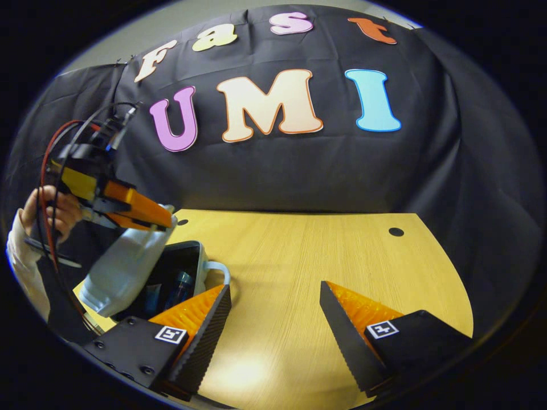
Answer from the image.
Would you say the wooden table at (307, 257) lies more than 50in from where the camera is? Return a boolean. False
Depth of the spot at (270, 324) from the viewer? In this image, the depth of the spot at (270, 324) is roughly 11.3in.
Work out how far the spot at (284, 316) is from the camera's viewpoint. As far as I can tell, the spot at (284, 316) is 12.0in from the camera.
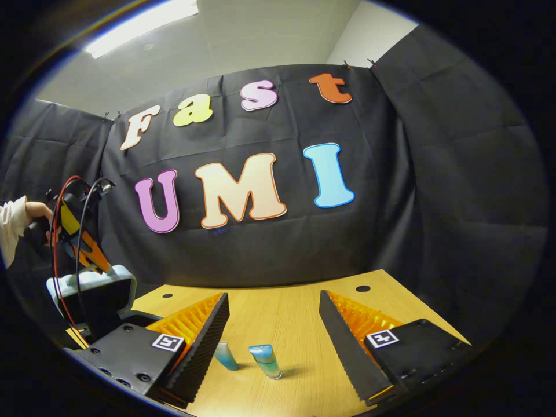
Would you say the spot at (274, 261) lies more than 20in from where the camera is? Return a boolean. True
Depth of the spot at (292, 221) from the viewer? In this image, the depth of the spot at (292, 221) is roughly 29.0in.
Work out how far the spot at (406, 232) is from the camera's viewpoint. As far as I can tell, the spot at (406, 232) is 28.5in from the camera.
